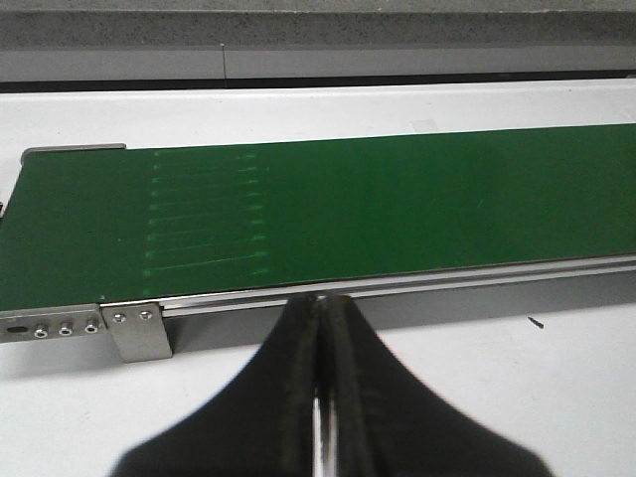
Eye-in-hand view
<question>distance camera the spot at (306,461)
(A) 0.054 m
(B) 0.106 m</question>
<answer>A</answer>
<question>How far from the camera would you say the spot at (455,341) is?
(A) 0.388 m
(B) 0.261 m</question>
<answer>A</answer>
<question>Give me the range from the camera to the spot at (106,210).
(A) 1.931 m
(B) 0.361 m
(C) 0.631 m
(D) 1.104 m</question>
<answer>B</answer>
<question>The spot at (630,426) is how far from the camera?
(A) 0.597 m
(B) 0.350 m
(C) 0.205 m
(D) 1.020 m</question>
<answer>B</answer>
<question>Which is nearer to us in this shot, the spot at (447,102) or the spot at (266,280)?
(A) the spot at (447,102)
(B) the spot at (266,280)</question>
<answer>B</answer>
